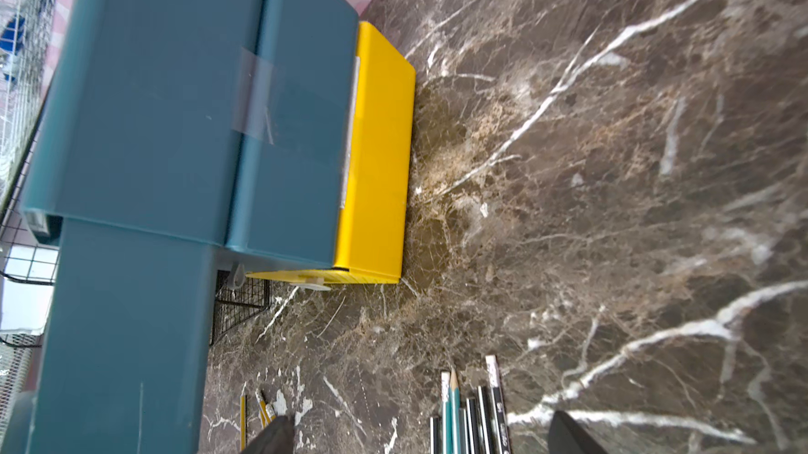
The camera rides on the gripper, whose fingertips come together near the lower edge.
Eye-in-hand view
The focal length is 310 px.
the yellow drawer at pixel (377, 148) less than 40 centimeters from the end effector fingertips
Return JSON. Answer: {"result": true}
